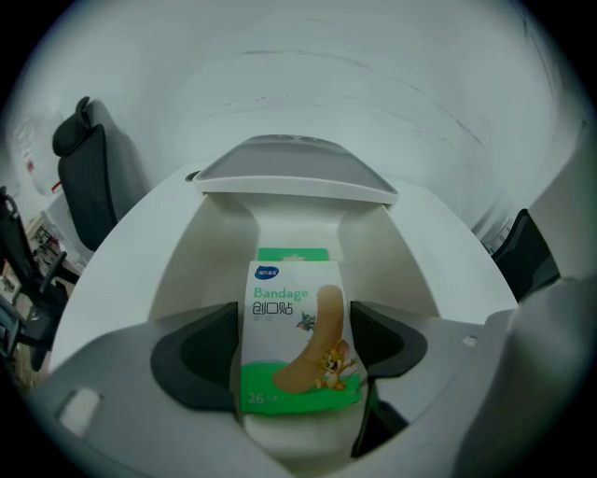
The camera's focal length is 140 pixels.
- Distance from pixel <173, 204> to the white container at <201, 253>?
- 205 mm.
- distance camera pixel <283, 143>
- 208 mm.
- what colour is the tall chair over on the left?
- the chair is black.
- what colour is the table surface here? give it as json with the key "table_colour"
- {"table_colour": "white"}
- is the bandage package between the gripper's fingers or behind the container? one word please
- between
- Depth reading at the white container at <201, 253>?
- 102 mm.
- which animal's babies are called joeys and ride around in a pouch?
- kangaroos, and other marsupials
